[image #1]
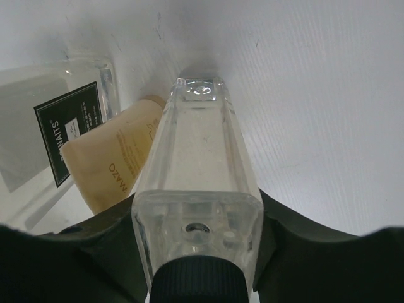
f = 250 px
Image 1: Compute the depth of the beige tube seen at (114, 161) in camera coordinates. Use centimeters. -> 13.9
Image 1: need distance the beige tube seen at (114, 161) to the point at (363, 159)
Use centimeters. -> 24.5
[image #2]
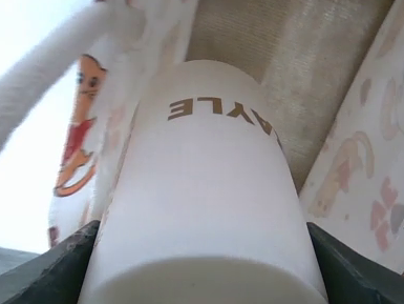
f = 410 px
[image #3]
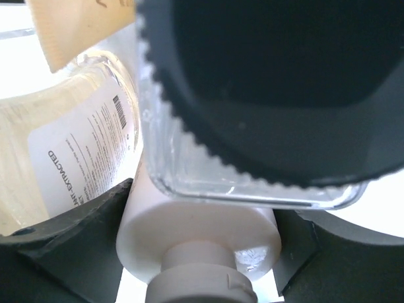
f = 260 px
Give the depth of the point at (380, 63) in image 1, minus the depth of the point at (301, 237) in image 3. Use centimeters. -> 12.1
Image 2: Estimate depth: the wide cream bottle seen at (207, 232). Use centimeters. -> 8.9
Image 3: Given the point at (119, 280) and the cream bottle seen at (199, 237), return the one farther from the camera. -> point at (119, 280)
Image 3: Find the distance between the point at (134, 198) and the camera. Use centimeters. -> 10.1
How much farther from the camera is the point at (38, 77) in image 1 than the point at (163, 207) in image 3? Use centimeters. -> 4.8
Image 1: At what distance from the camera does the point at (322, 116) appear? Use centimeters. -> 23.4
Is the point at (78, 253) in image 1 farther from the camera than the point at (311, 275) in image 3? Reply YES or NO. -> NO
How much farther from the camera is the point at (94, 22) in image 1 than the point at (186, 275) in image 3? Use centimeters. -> 13.3
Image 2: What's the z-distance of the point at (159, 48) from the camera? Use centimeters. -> 23.4
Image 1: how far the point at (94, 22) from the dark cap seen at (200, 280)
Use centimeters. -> 22.1
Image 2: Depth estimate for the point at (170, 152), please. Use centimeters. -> 12.1
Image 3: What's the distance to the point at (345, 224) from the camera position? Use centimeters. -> 8.5
